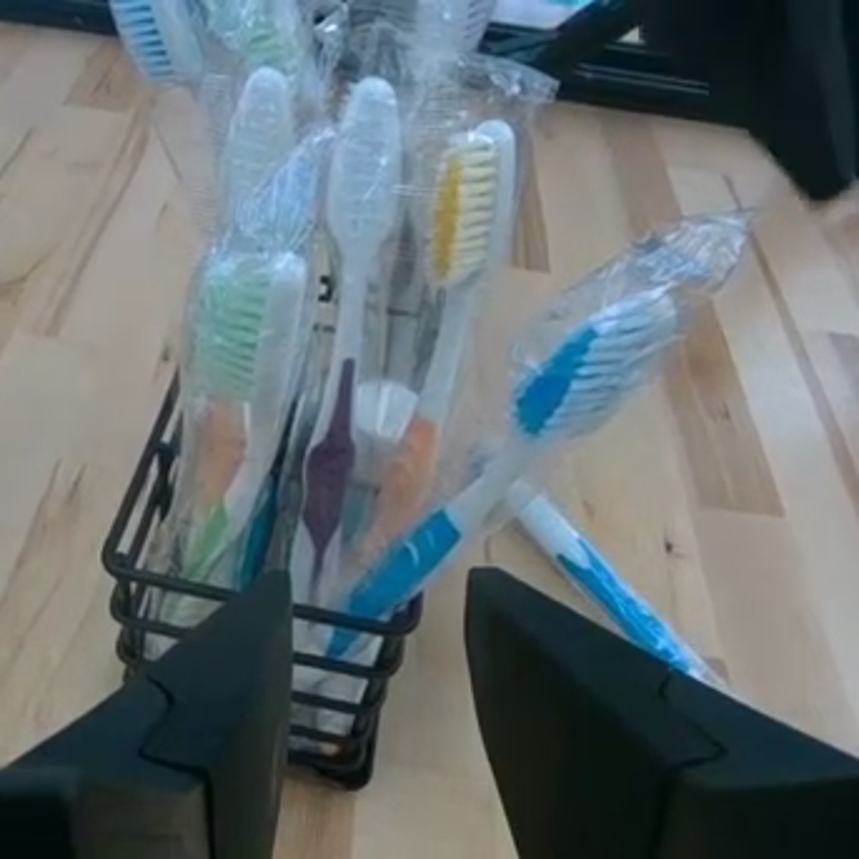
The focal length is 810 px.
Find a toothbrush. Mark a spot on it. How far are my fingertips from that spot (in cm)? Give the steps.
Where the fingertips would meet: pixel (388, 600), depth ≈ 11.0 cm
Toothbrush: pixel (366, 159), depth ≈ 15.1 cm
Forward = object depth - fingertip depth = 15.1 - 11.0 = 4.1 cm
Right of the fingertips ≈ 0.0 cm
Down from the fingertips ≈ -7.5 cm
Distance = √(forward² + right² + down²) = √(4.1² + 0.0² + (-7.5)²) = 8.5 cm
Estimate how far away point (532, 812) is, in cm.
8.4
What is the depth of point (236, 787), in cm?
6.6
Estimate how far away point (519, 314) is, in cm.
42.2
